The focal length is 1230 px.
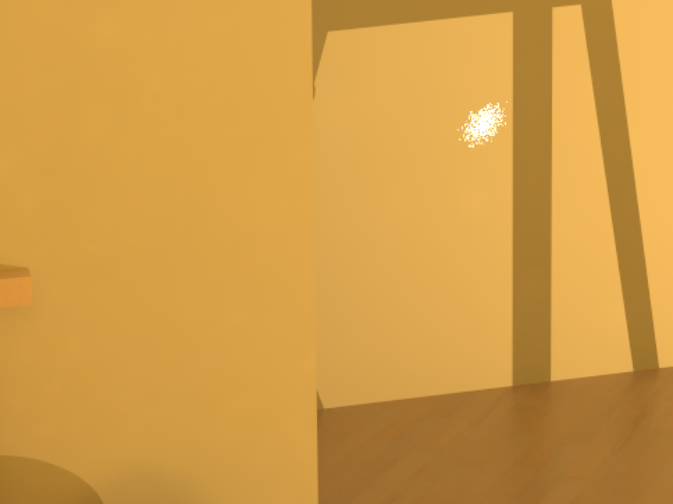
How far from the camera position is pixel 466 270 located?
3.48 meters

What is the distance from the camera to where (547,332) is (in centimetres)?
360

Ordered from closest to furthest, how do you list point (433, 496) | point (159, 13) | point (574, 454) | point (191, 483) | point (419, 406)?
point (159, 13), point (191, 483), point (433, 496), point (574, 454), point (419, 406)

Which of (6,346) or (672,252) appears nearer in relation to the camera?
(6,346)

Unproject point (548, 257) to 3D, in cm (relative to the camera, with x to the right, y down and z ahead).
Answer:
(61, 2, 355)

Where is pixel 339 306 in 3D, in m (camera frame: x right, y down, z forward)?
(0.01, 0.15, 3.39)

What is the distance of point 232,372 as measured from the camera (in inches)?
72.0

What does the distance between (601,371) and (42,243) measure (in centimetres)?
235

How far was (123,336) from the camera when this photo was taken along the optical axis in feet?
5.79

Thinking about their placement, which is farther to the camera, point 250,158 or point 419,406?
point 419,406

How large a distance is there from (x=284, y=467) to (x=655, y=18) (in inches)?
82.6

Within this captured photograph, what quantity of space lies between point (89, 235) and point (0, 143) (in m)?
0.17

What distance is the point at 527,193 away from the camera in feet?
11.4

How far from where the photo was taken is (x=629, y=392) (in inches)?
140

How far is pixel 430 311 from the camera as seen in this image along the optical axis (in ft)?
11.4

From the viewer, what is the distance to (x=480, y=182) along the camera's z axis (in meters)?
3.43

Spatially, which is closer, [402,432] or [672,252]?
[402,432]

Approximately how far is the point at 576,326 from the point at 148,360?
2.09 m

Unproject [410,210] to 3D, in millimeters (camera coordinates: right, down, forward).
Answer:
(204, -114, 3383)

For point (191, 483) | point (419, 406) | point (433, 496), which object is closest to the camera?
point (191, 483)

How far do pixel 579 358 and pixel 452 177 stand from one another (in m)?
0.71

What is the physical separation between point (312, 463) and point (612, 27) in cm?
197

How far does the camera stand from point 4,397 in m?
1.73
